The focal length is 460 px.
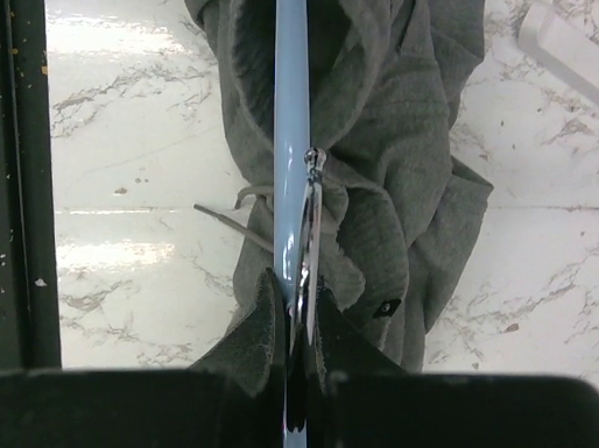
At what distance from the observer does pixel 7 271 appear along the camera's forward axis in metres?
0.33

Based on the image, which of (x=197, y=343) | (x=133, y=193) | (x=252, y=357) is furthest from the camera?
(x=197, y=343)

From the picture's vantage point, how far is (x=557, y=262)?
41.5 cm

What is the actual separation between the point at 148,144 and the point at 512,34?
12.22 inches

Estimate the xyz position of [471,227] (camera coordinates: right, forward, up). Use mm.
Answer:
(125, 328, -3)

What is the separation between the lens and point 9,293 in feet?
1.09

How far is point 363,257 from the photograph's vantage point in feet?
1.01

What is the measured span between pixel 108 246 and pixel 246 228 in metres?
0.10

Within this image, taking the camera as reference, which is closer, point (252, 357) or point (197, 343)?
point (252, 357)

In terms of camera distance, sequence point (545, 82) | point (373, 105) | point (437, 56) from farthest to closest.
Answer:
point (545, 82)
point (437, 56)
point (373, 105)

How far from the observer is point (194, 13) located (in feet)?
1.01

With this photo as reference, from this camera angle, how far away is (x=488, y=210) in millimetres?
395

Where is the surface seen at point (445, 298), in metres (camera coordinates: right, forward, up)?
(0.116, 0.360, -0.059)

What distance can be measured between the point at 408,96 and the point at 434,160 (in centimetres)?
4.5

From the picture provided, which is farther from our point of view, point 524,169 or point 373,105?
point 524,169

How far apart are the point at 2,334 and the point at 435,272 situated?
326 millimetres

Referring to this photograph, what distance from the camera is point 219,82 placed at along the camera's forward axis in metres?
0.33

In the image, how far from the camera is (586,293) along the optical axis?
1.395ft

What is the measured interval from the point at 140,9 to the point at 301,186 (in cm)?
25.4

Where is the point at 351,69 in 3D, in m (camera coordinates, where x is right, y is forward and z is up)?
(0.025, 0.220, 0.075)

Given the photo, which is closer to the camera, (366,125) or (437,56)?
(366,125)

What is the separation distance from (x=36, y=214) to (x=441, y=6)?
13.24 inches

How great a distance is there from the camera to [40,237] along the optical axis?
33.5 centimetres
